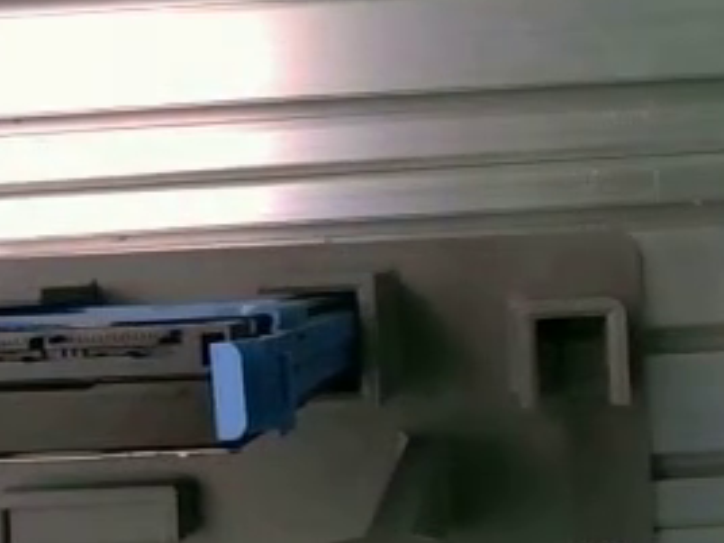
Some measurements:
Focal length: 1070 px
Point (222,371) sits 18.4 centimeters from the camera.
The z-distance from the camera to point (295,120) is 34.8 centimeters.
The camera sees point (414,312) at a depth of 33.9 centimeters.
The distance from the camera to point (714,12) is 32.9 centimeters.
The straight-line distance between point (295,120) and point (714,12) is 14.0 centimeters.
